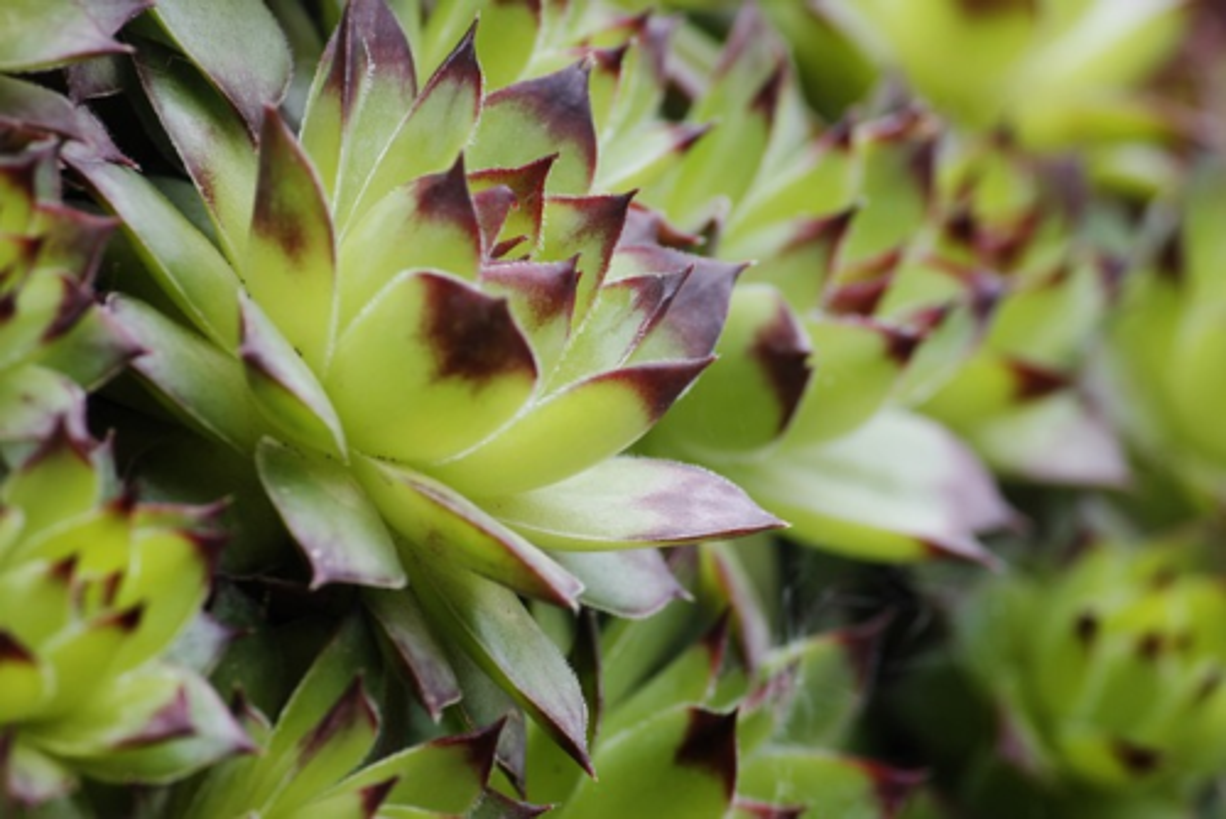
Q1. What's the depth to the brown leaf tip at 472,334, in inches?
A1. 7.5 in

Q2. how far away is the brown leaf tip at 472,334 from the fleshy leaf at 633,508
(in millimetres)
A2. 22 mm

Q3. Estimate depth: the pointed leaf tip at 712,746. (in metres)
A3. 0.214 m

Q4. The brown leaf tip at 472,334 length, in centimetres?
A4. 1.1 cm

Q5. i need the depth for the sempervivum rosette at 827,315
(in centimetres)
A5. 25.8 cm

